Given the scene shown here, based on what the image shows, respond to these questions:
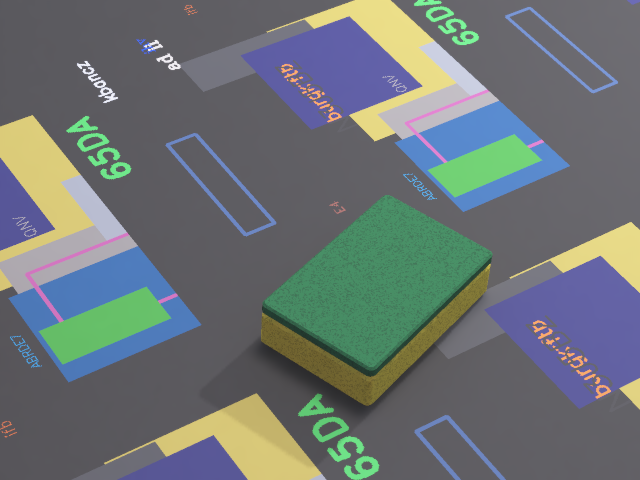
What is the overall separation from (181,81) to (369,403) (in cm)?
23.4

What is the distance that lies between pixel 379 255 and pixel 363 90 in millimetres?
148

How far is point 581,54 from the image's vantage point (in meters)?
0.943

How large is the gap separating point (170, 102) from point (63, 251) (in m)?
0.118

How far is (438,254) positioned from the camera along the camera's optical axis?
0.792 meters

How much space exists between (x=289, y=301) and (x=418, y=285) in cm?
5.8

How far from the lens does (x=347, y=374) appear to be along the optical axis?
2.470 feet

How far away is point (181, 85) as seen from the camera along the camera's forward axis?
90.7 cm

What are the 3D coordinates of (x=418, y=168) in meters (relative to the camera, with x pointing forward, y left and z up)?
(0.871, -0.049, 0.035)

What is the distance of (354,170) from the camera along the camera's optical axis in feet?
2.846

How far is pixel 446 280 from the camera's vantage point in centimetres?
78.1

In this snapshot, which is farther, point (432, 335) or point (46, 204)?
point (46, 204)

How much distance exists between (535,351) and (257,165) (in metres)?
0.172

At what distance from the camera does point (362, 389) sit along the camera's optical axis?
0.752m

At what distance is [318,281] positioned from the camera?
2.546ft

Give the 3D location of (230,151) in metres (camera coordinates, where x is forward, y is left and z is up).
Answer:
(0.873, 0.044, 0.044)

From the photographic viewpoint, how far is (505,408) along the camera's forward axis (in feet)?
2.503

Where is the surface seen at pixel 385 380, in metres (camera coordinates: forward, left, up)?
(0.758, -0.028, -0.060)

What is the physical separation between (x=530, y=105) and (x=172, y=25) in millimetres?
195

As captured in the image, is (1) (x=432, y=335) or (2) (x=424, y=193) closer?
(1) (x=432, y=335)
